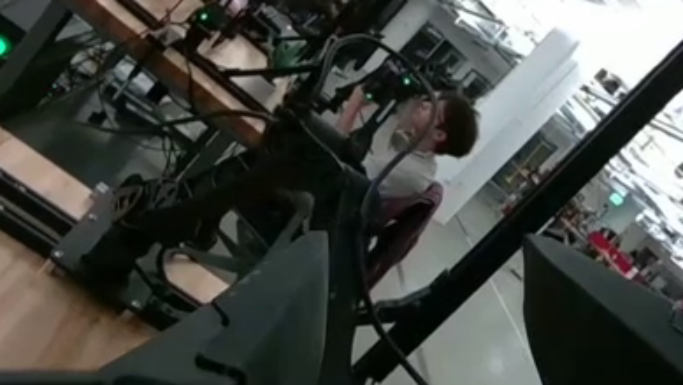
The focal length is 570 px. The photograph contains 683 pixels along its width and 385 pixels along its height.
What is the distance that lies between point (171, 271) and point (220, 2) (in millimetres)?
1428

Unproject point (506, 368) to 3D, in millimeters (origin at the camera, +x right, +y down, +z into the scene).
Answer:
(1311, 1389, 4488)

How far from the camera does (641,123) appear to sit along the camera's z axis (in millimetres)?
659

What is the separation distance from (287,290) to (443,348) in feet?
13.31

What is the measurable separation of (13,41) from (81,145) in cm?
52.3

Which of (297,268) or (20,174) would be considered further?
(20,174)

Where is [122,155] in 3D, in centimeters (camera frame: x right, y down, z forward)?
(-96.1, -16.5, 256.5)

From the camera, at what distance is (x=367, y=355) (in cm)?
78.9

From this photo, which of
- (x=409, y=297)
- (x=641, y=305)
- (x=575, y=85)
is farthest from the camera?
(x=575, y=85)

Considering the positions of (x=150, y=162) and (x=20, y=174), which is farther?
(x=150, y=162)

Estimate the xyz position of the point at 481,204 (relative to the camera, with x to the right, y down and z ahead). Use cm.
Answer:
(136.0, 11.7, 543.1)

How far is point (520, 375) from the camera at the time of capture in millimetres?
4555

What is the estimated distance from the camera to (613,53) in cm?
459.0

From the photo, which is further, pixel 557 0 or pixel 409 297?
pixel 557 0

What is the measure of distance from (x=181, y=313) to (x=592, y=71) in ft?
15.34

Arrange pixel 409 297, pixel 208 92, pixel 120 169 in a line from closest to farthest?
pixel 409 297
pixel 208 92
pixel 120 169

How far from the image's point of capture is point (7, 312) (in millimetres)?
622

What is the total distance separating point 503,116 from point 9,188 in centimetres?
454.4

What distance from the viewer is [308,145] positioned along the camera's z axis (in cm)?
58.2

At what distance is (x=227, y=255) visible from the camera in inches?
28.47

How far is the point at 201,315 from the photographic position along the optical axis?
0.07 meters

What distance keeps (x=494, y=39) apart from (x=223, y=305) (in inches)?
213.82

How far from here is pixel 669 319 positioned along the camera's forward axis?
0.226 ft
